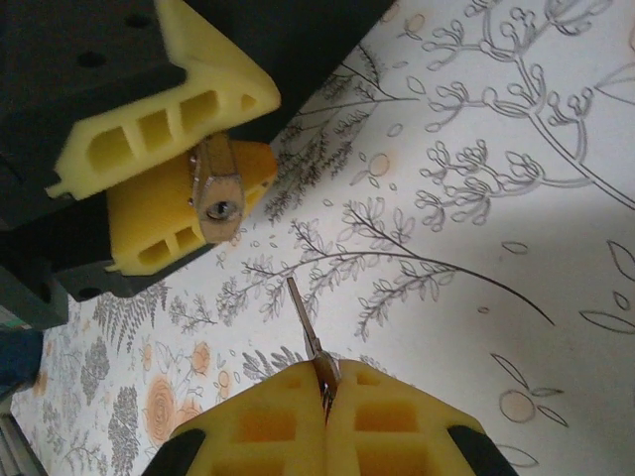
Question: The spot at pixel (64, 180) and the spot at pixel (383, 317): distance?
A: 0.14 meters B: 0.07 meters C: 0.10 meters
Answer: C

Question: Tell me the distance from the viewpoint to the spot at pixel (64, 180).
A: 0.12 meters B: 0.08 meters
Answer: B

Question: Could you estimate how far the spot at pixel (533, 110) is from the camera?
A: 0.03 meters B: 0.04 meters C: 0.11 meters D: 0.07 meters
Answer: C

